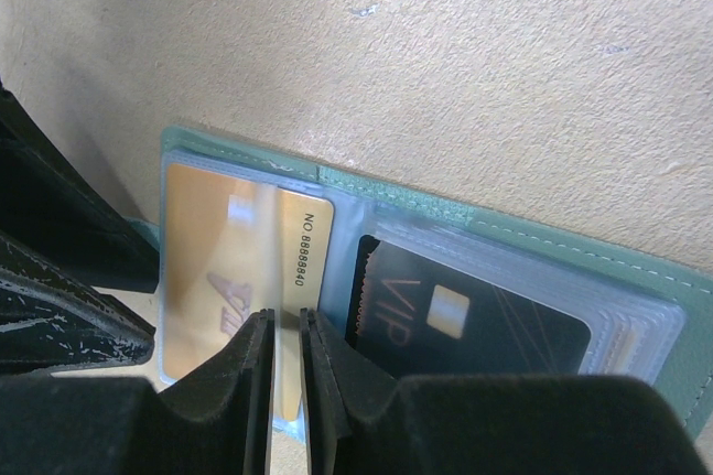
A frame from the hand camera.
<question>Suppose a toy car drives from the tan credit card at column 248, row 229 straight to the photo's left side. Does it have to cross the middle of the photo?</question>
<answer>no</answer>
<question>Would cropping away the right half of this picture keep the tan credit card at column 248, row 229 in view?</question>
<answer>yes</answer>
